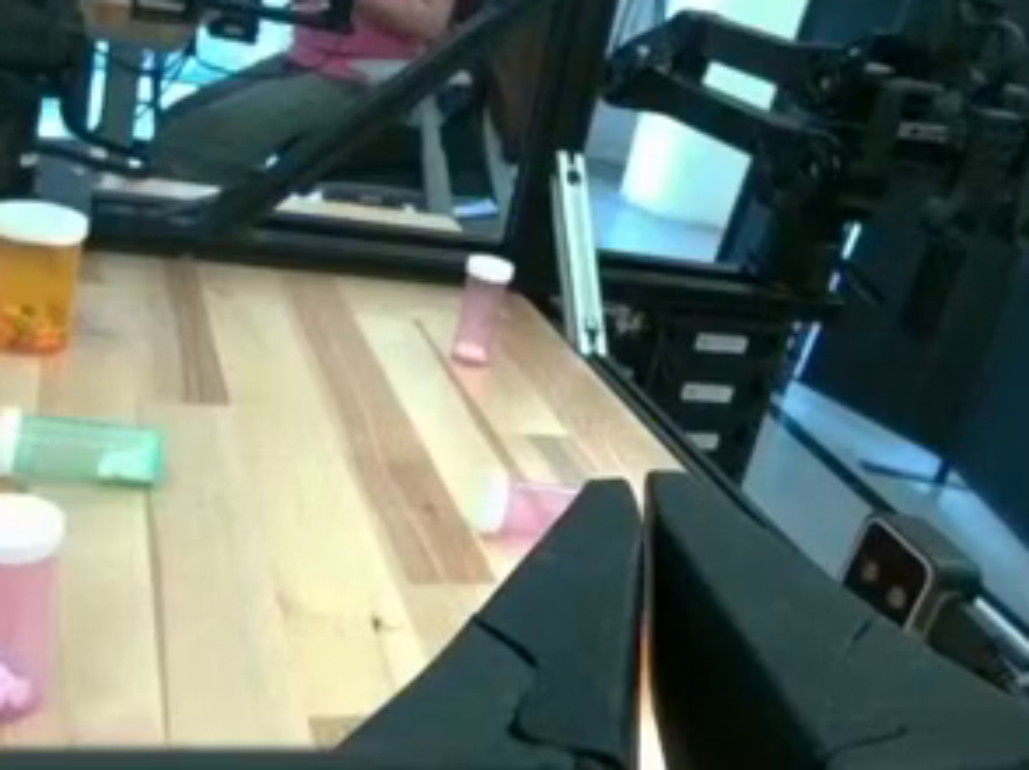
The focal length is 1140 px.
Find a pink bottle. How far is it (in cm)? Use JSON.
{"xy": [8, 526], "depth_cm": 31.4}
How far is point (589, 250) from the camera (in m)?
0.786
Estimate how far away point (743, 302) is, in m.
0.902
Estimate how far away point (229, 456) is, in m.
0.506
